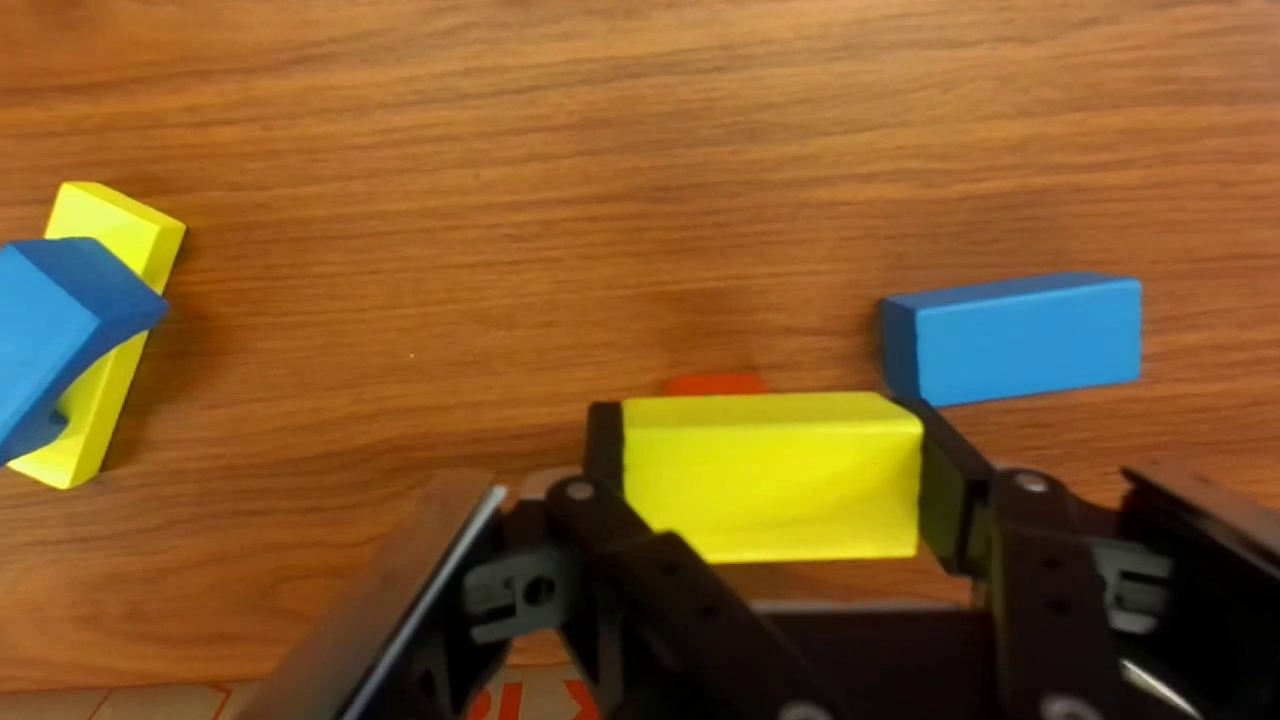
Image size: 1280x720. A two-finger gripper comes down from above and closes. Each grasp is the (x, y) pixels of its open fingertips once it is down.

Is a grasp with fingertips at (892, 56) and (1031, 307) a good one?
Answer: No

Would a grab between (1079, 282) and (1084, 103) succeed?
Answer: No

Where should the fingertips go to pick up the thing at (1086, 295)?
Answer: [[981, 244], [988, 409]]

